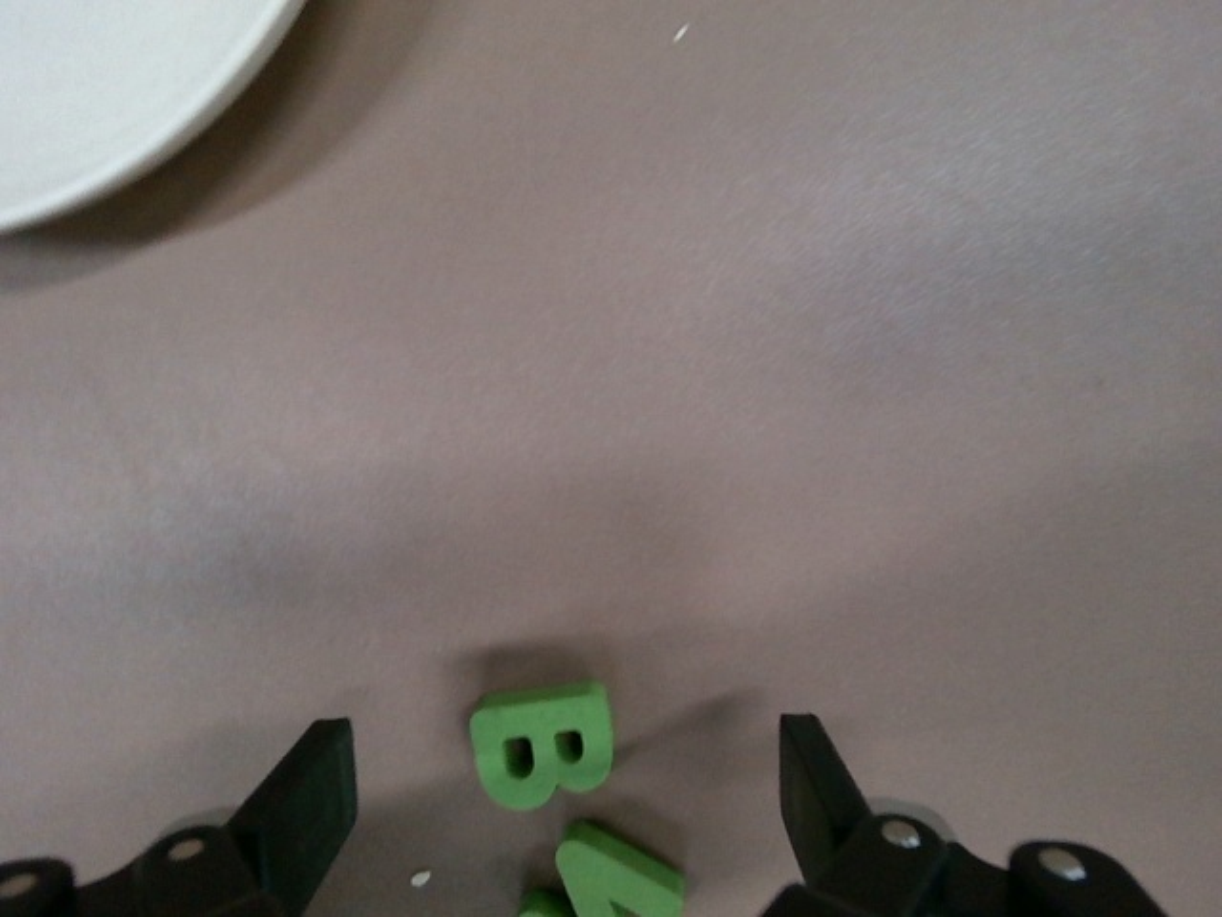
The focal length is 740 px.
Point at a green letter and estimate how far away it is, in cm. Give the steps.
Location: (541, 740)
Edge pixels: (477, 755), (611, 739)
Apparent span = √((611 − 477)² + (755 − 739)²) = 135 px
Physical span ≈ 3.1 cm
Distance from the camera = focal length × physical span / apparent span = 740 × 3.1 / 135 = 17.0 cm
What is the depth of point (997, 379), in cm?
16.3
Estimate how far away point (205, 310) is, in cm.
17.1
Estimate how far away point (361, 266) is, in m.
0.168
